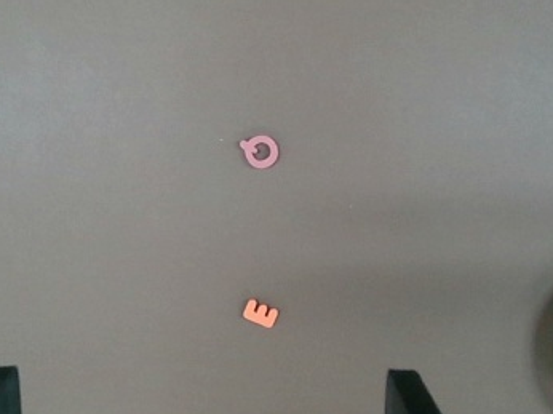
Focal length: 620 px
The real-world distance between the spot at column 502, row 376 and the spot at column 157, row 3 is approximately 523 millimetres.
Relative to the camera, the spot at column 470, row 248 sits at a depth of 654 millimetres.
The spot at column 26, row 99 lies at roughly 602 millimetres from the camera.
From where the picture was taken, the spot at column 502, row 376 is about 669 millimetres away.
